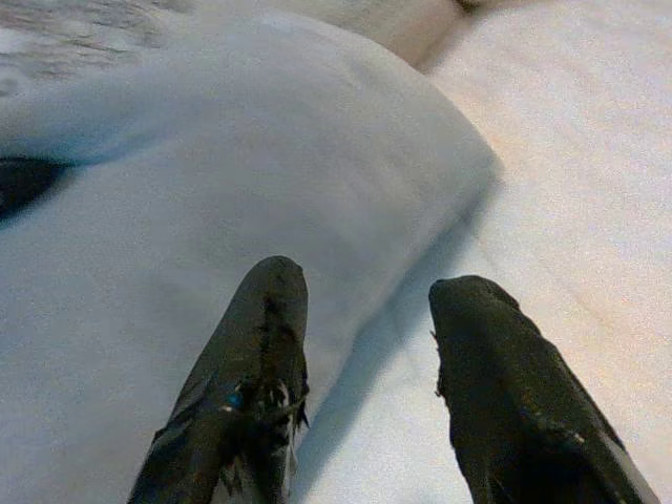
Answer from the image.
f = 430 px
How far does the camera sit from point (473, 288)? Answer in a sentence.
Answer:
The depth is 3.5 inches.
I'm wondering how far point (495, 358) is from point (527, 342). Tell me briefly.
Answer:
approx 0.3 inches
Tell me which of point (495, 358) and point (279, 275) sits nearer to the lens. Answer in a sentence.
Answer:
Point (495, 358) is closest.
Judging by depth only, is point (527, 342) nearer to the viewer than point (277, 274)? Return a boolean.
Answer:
true
